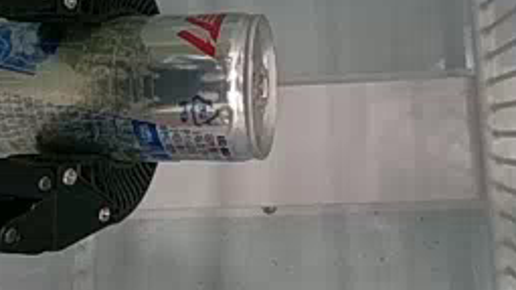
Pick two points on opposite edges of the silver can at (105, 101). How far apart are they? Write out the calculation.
Physical size ≈ 4.2 cm
Endpoints: (105, 25), (105, 153)
Size in pixels = 153 - 25 = 128 px
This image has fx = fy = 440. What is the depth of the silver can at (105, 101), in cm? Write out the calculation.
Depth = focal length · physical size / size in pixels = 440 · 4.2 / 128 = 14.4 cm
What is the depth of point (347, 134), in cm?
30.5
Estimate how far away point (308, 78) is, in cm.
32.1
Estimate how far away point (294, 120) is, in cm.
31.0
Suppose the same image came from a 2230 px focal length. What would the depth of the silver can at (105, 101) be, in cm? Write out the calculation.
Depth = focal length · physical size / size in pixels = 2230 · 4.2 / 128 = 73.2 cm
